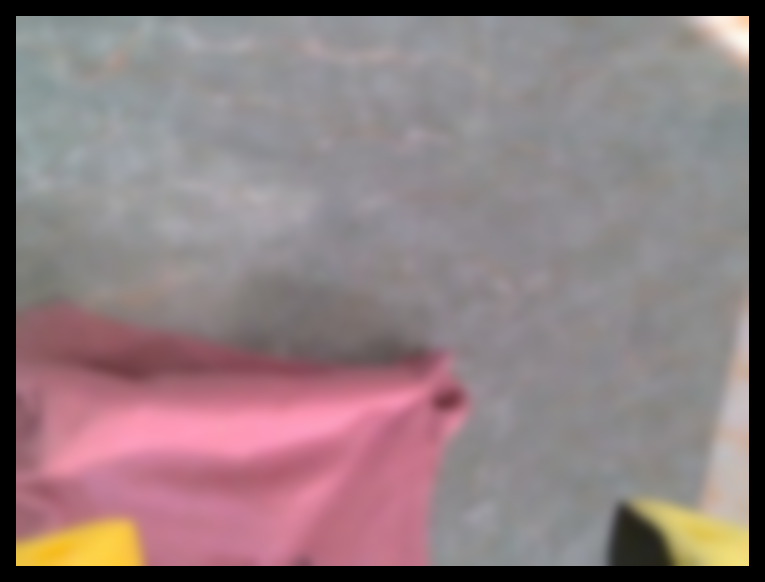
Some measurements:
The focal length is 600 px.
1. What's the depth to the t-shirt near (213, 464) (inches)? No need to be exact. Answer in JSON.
{"answer_in": 9}
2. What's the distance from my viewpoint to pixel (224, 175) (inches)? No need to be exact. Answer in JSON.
{"answer_in": 10}
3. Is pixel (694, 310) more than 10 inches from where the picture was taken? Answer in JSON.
{"answer": true}
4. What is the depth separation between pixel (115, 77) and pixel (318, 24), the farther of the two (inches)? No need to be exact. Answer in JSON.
{"answer_in": 2}
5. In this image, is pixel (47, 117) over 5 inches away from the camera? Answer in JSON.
{"answer": true}
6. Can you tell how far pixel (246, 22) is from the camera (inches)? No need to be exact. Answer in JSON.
{"answer_in": 10}
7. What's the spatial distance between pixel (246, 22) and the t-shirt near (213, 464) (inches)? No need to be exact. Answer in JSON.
{"answer_in": 7}
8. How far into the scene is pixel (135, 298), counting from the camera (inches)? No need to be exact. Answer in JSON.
{"answer_in": 9}
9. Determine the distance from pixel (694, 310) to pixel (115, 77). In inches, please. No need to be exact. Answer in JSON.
{"answer_in": 20}
